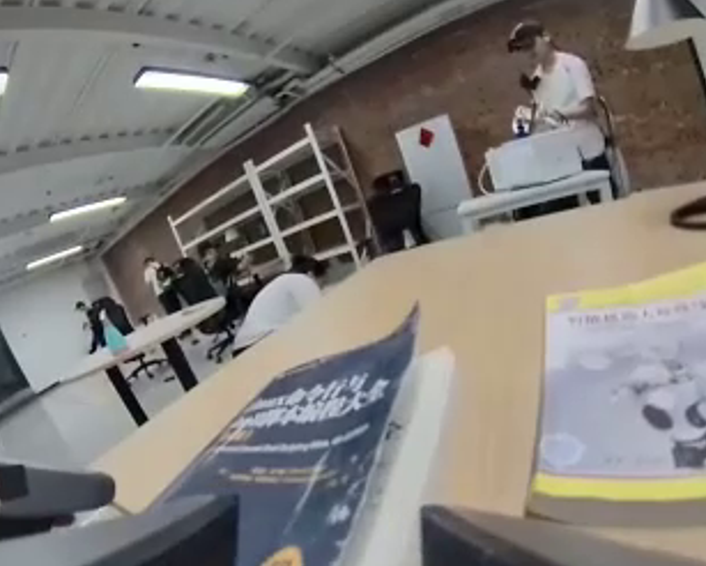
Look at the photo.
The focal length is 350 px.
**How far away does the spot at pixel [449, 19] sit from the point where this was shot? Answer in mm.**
It's about 3032 millimeters away.

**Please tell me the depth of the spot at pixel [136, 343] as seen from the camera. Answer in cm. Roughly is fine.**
Maybe 138 centimeters.

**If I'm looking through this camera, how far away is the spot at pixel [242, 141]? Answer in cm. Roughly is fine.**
Maybe 473 centimeters.

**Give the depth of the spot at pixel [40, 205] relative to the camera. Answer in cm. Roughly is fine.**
Looks like 395 centimeters.

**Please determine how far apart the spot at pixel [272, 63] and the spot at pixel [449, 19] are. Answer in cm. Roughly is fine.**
That's roughly 178 centimeters.

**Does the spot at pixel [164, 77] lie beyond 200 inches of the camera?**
Nope.

